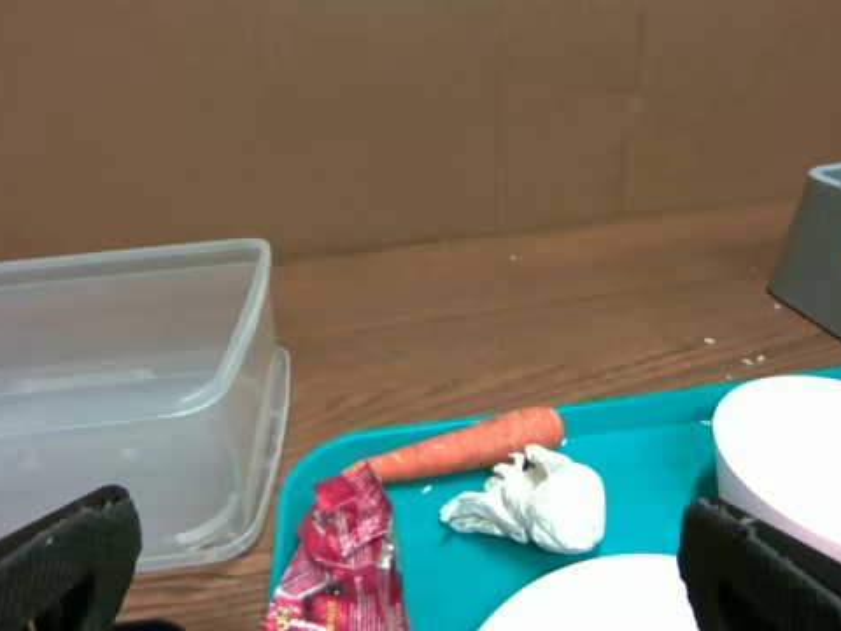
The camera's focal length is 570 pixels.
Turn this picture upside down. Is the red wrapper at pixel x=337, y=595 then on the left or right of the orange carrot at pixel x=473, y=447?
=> Right
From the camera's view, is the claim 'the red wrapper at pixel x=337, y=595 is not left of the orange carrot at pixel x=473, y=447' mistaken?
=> Yes
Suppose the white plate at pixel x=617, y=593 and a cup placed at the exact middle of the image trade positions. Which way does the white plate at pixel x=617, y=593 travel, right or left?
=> Left
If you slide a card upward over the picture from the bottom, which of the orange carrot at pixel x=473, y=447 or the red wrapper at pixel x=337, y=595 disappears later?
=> The orange carrot
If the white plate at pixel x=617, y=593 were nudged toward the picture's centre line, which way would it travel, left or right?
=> Left
